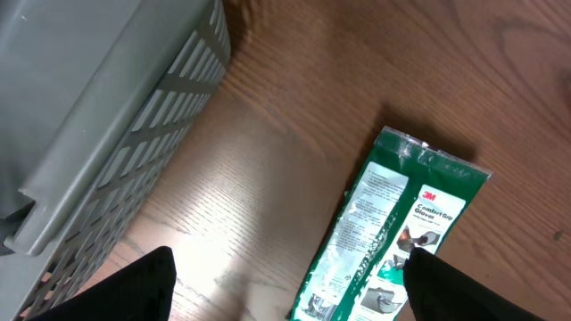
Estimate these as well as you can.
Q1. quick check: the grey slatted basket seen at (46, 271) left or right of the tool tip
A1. Left

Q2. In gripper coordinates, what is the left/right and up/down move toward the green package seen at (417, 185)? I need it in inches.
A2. Right by 6.0 in and down by 4.1 in

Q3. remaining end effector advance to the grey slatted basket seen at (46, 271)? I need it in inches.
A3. 2.2 in

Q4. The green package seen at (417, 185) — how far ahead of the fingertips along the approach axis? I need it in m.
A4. 0.224 m

